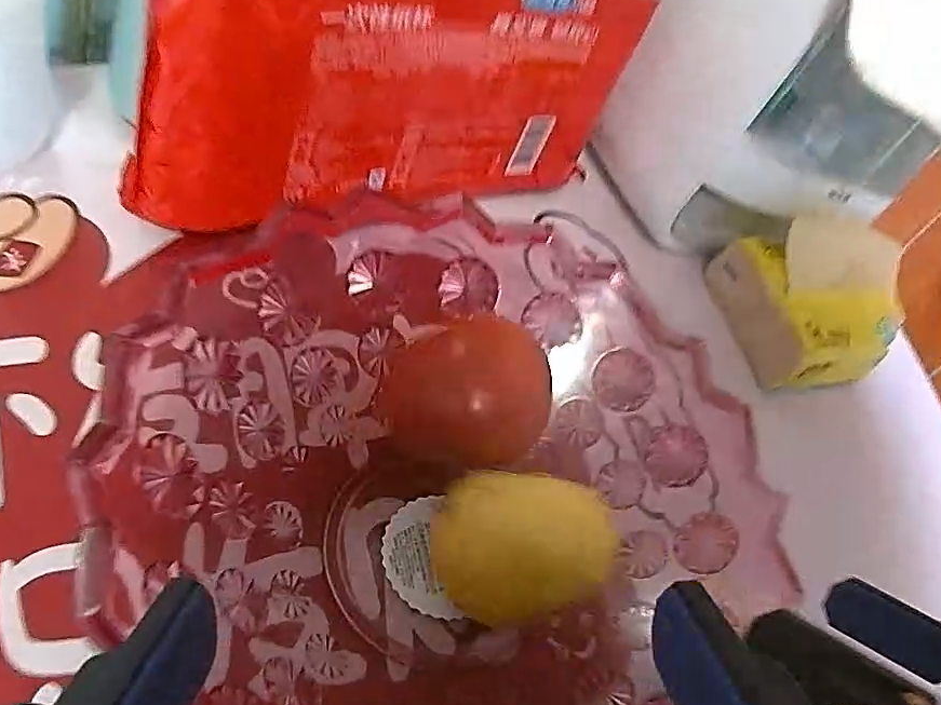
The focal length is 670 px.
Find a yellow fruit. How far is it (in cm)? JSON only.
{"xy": [522, 547], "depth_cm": 21.7}
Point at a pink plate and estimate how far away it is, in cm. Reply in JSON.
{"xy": [687, 375], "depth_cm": 29.1}
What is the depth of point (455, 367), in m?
0.238
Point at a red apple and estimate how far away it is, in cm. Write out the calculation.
Location: (473, 389)
Edge pixels: (379, 401), (551, 386)
Apparent span = √((551 - 379)² + (401 - 386)²) = 173 px
Real span ≈ 6.7 cm
Distance = focal length × real span / apparent span = 670 × 6.7 / 173 = 25.9 cm
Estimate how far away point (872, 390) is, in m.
0.465
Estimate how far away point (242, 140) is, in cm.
26.7
